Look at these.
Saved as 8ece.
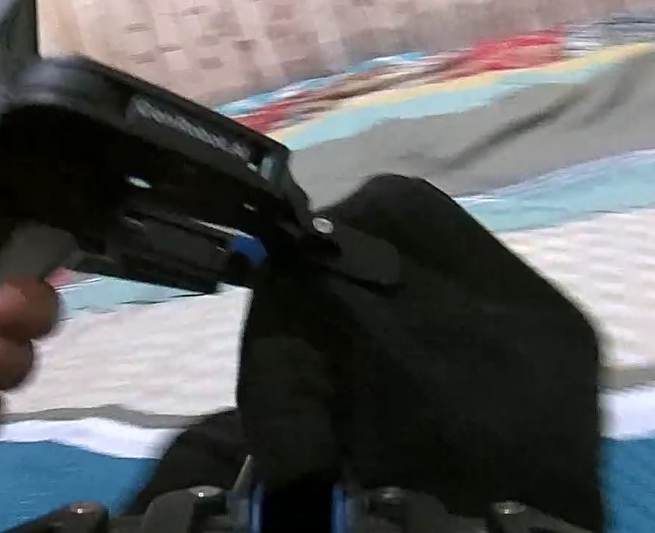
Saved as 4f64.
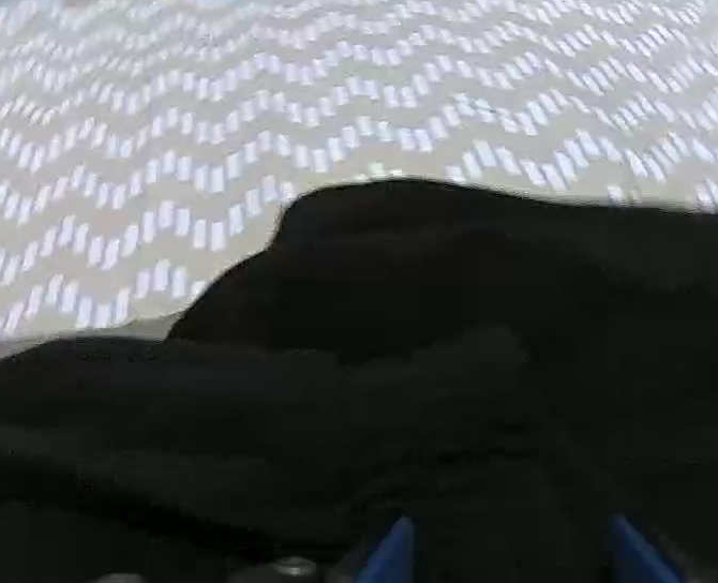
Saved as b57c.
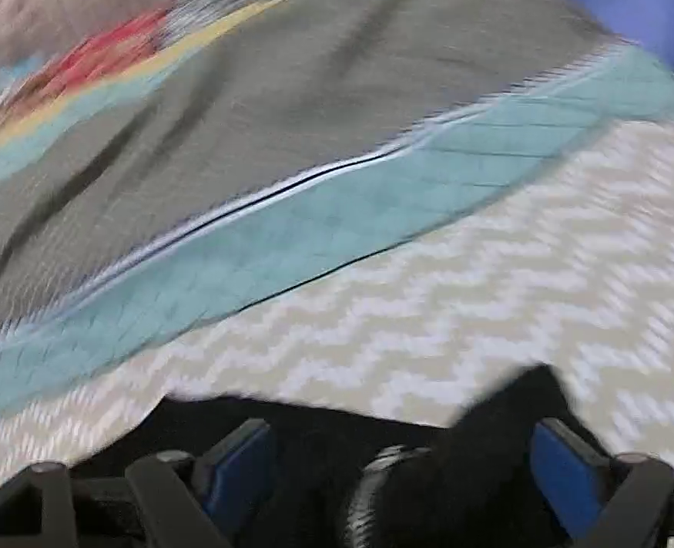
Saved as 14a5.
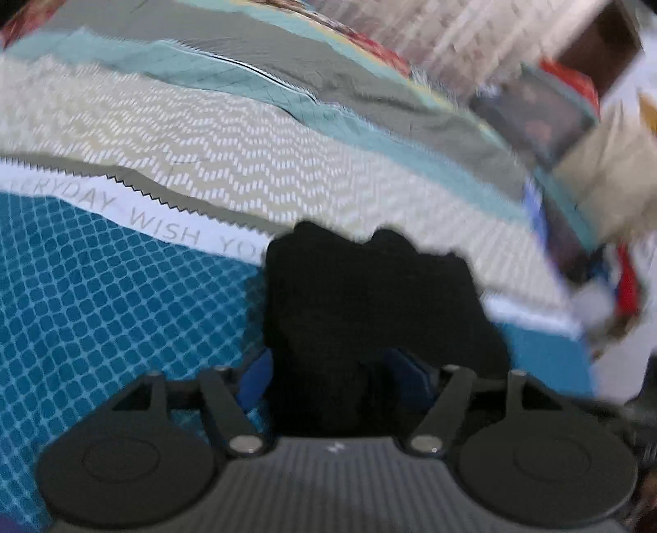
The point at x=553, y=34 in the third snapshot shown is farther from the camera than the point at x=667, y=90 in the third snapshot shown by 6.1 centimeters.
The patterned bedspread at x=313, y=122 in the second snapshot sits 31.8 centimeters from the camera.
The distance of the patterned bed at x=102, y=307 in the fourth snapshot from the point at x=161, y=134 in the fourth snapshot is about 18.1 centimeters.
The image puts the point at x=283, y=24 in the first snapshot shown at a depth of 160.8 centimeters.
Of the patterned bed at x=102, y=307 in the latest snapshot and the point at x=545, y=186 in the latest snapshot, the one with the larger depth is the point at x=545, y=186 in the latest snapshot.
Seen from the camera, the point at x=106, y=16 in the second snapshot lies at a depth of 40.7 centimeters.
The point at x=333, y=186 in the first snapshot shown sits 74.8 centimeters from the camera.
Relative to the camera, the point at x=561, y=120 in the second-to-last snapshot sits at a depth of 35.1 centimeters.
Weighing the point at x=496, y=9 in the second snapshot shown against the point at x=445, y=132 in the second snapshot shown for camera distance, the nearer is the point at x=445, y=132 in the second snapshot shown.
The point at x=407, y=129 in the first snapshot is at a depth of 76.2 centimeters.
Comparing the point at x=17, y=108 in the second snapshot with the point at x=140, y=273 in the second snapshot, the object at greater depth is the point at x=17, y=108 in the second snapshot.
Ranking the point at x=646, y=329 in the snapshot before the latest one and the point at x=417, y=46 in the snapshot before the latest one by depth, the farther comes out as the point at x=417, y=46 in the snapshot before the latest one.
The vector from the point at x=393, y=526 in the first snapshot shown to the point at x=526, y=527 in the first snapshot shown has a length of 2.3 centimeters.
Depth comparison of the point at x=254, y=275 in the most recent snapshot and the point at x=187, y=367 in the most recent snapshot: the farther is the point at x=254, y=275 in the most recent snapshot.
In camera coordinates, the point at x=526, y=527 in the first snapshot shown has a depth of 7.7 centimeters.
